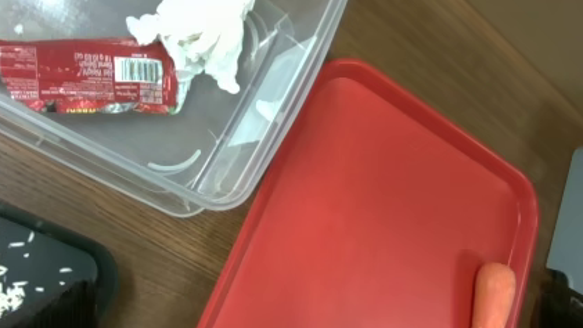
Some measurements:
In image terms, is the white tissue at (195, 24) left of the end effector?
Yes.
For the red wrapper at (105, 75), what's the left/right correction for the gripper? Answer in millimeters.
138 millimeters to the left.
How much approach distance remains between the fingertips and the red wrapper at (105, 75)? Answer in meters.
0.212 meters.
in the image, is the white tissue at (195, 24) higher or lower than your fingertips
Higher.
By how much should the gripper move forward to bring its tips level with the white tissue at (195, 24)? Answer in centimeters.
24.3 centimeters.
